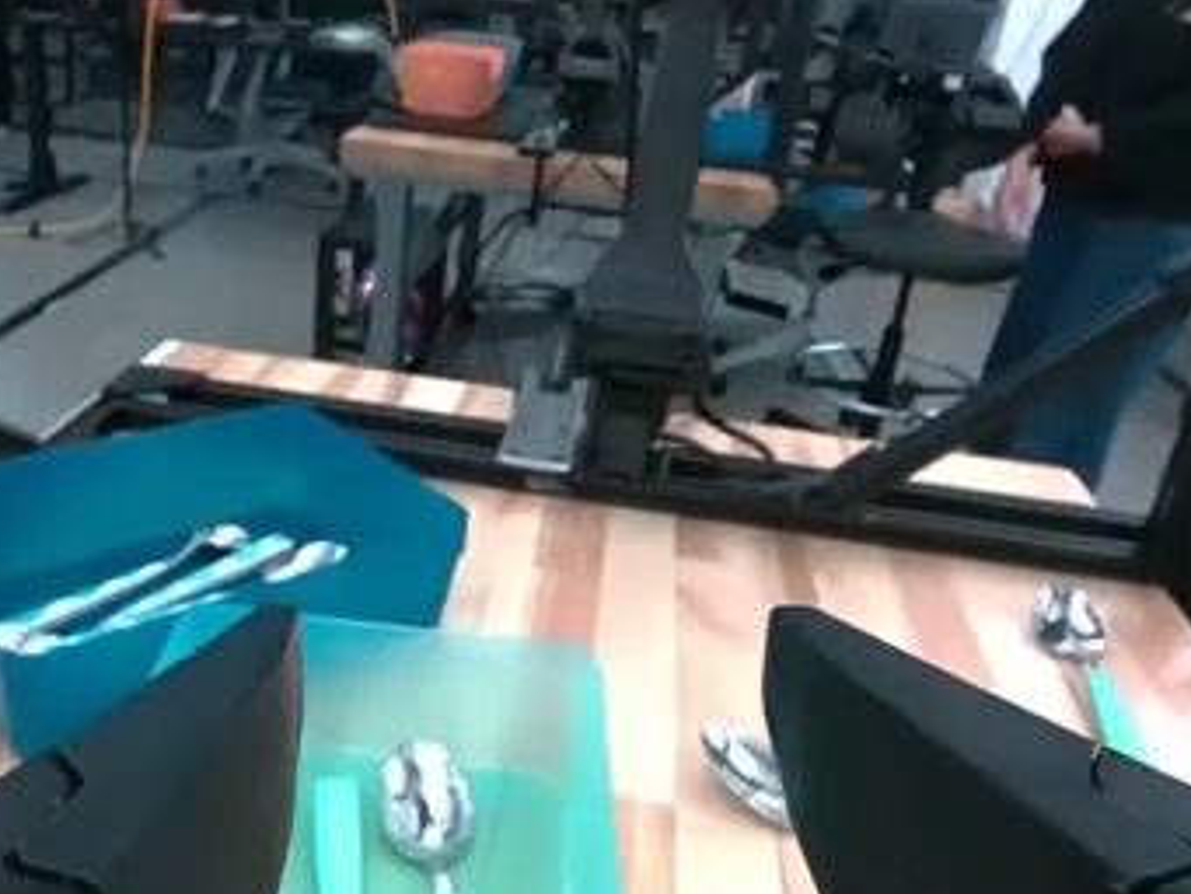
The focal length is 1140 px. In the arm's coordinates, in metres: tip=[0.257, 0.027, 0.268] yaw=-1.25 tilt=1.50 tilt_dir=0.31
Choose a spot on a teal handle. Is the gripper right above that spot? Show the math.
Teal handle: pixel (337, 811)
Where the gripper would land: below the image
Gap right in the image: about -0.024 m
Gap up in the image: about 0.281 m
Image right, in the arm's axes = (cos(yaw), sin(yaw)) = (cos(-1.25), sin(-1.25)) = (0.315, -0.949)
Image up, in the arm's axes = (-sin(yaw), cos(yaw)) = (0.949, 0.315)
Move = gap right * image right + gap up * image up = -0.024 * (0.315, -0.949) + 0.281 * (0.949, 0.315) = (0.259, 0.111) m
New position = tip + move = (0.257, 0.027) + (0.259, 0.111) = (0.516, 0.138) m
Length of the move = sqrt(0.259^2 + 0.111^2) = 0.282 m
Lined up (within 0.02 m)? 0.282 >= 0.02, so no
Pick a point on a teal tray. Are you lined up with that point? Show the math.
Teal tray: pixel (501, 696)
Where the gripper would land: below the image
Gap right in the image: about 0.044 m
Gap up in the image: about 0.325 m
Image right, in the arm's axes = (cos(yaw), sin(yaw)) = (cos(-1.25), sin(-1.25)) = (0.315, -0.949)
Image up, in the arm's axes = (-sin(yaw), cos(yaw)) = (0.949, 0.315)
Move = gap right * image right + gap up * image up = 0.044 * (0.315, -0.949) + 0.325 * (0.949, 0.315) = (0.322, 0.061) m
New position = tip + move = (0.257, 0.027) + (0.322, 0.061) = (0.579, 0.088) m
Length of the move = sqrt(0.322^2 + 0.061^2) = 0.328 m
Lined up (within 0.02 m)? 0.328 >= 0.02, so no
